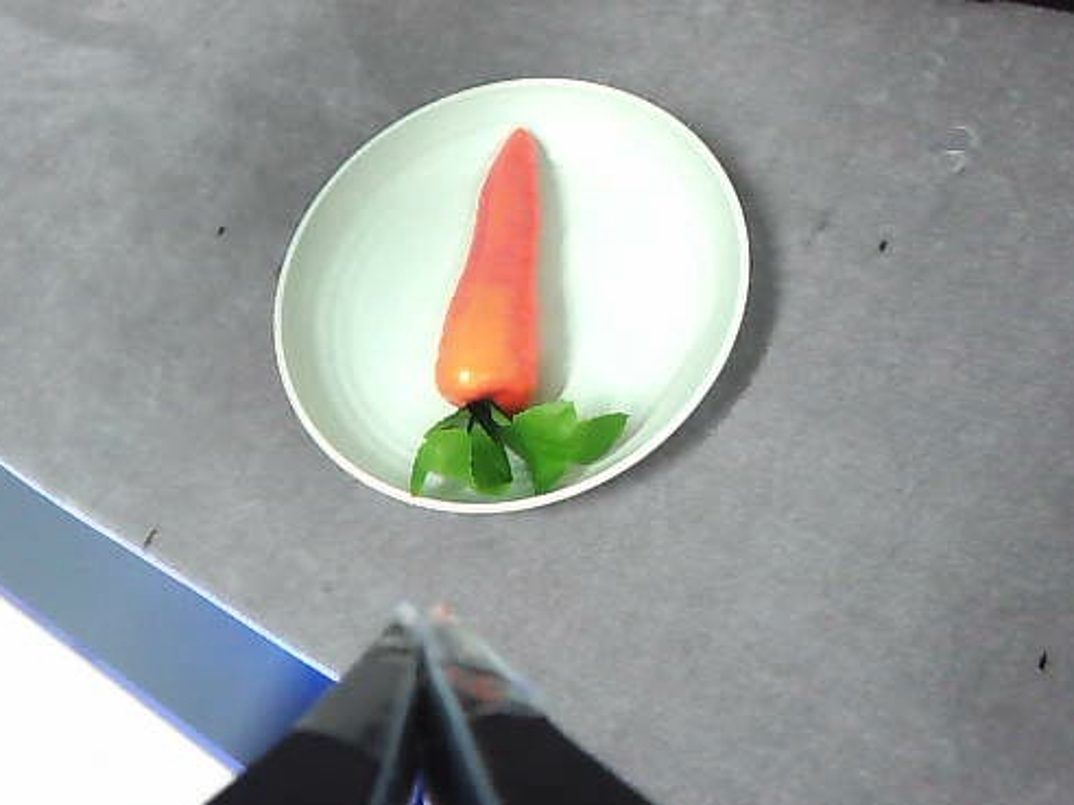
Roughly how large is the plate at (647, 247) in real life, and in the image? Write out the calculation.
True size ≈ 19.9 cm
Edge pixels: (292, 405), (730, 186)
Apparent size = √((730 - 292)² + (405 - 186)²) = 490 px
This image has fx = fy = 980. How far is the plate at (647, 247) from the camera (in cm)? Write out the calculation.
Depth = focal length · true size / apparent size = 980 · 19.9 / 490 = 39.8 cm
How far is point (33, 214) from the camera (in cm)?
53.7
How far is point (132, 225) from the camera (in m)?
0.514
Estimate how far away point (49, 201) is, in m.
0.537
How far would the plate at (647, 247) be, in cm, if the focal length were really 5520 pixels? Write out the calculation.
Depth = focal length · true size / apparent size = 5520 · 19.9 / 490 = 224.2 cm
